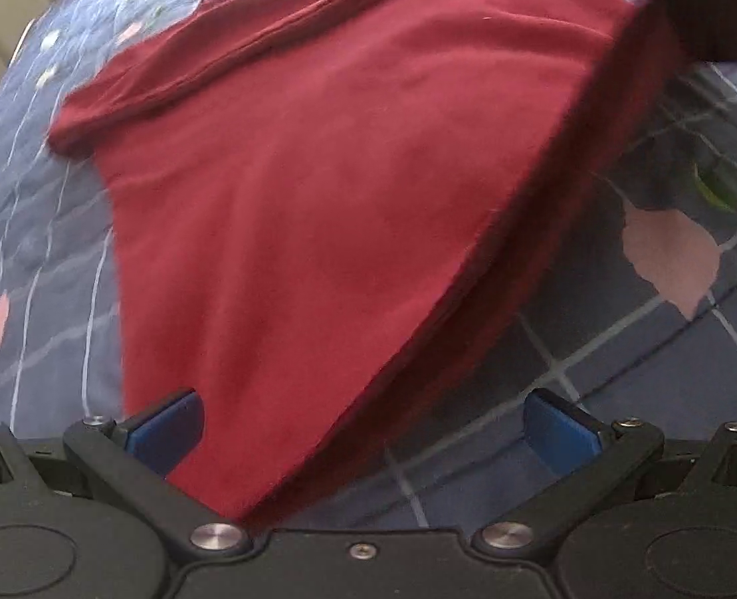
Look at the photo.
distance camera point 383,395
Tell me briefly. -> 17.9 cm.
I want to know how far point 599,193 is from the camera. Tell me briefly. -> I'd say 19.6 cm.
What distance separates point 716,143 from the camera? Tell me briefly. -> 19.4 cm or so.
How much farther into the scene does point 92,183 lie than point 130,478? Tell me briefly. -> Approximately 25.9 cm.
